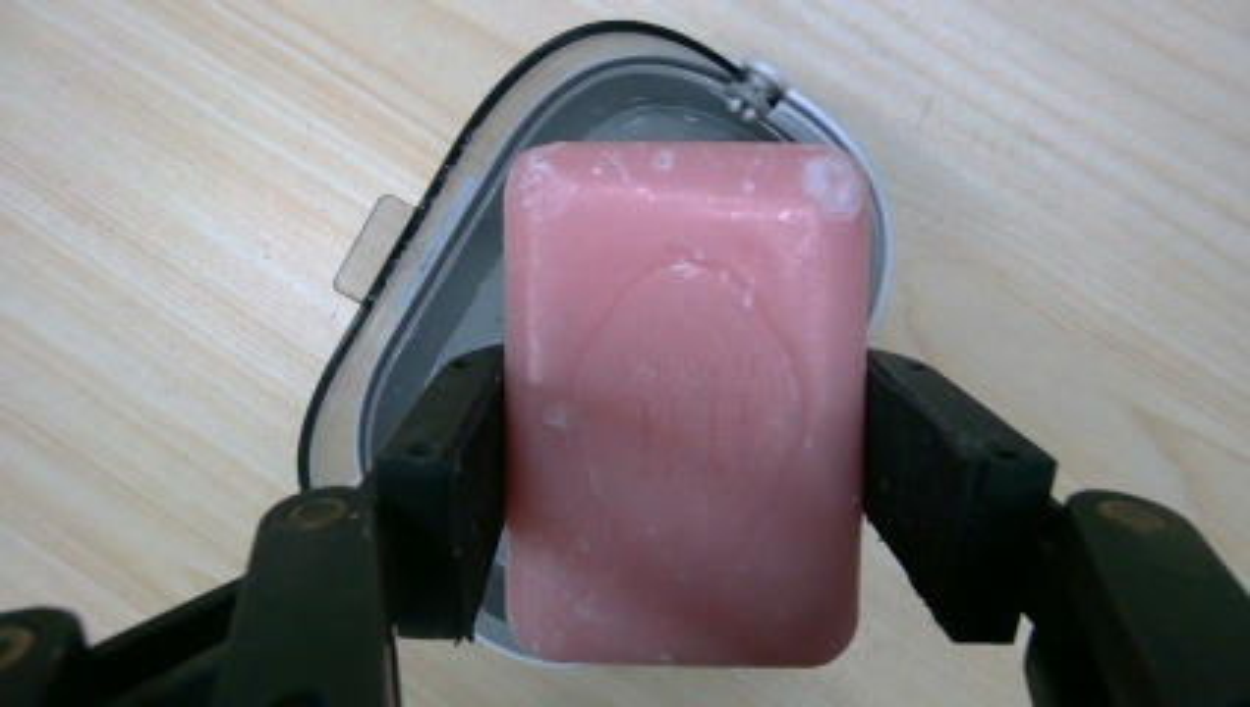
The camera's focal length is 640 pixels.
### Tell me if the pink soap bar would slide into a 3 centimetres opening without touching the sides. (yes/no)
No

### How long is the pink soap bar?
About 7.0 centimetres

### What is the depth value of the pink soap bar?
About 8.2 centimetres

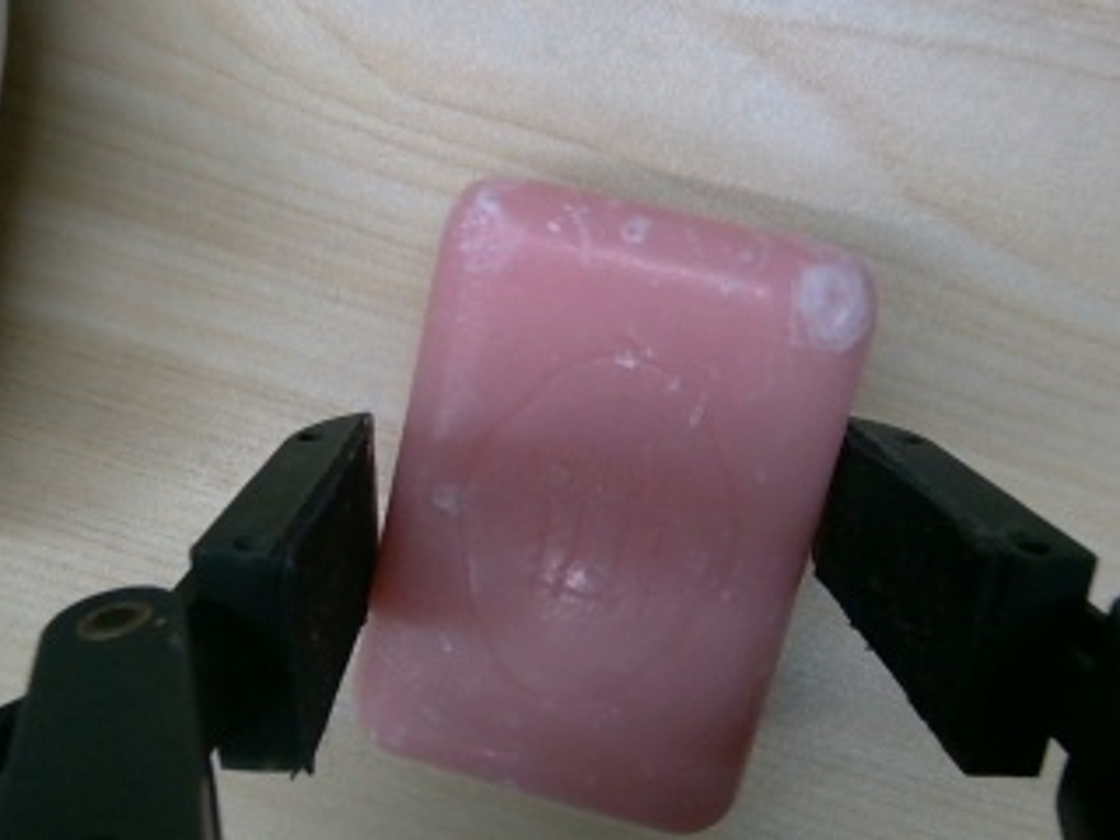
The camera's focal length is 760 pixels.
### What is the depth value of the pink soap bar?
About 7.8 centimetres

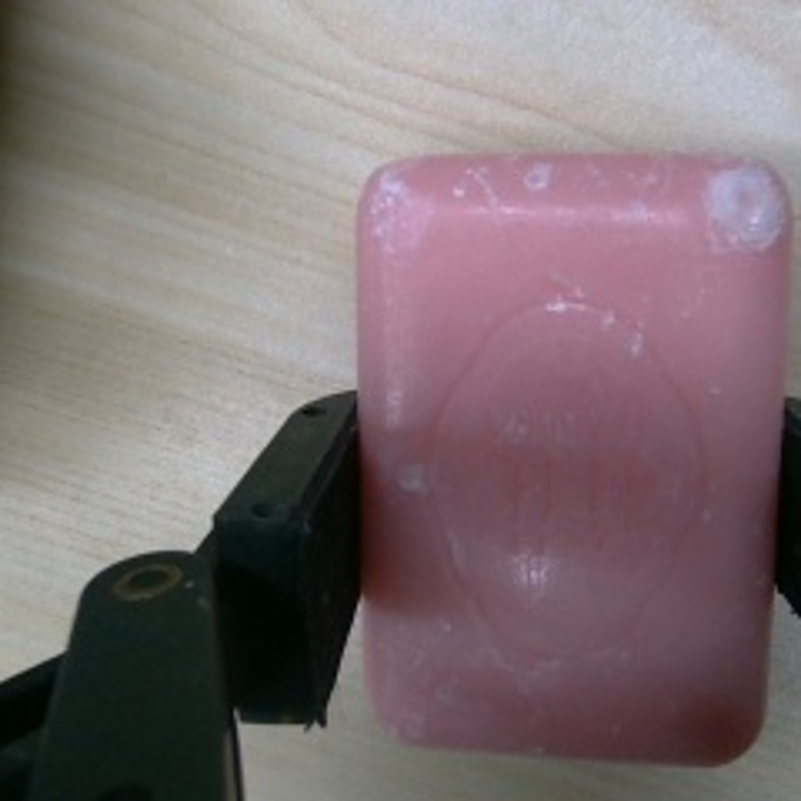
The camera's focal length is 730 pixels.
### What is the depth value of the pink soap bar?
About 7.6 centimetres

